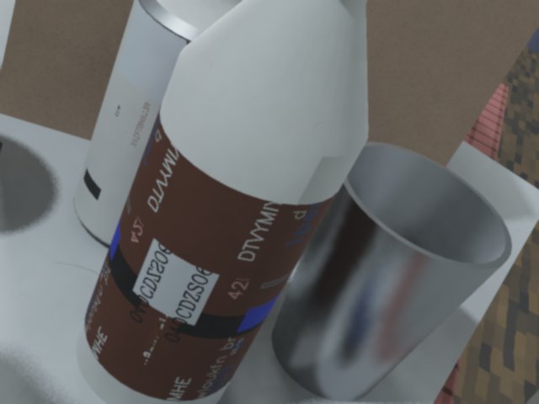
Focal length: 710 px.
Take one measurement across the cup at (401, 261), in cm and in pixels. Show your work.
True size ≈ 11.8 cm
Endpoints: (324, 397), (452, 173)
Size in the image = √((452 − 324)² + (397 − 173)²) = 258 px
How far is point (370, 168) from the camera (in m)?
0.323
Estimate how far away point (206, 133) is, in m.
0.210
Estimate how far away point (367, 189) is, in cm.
33.0
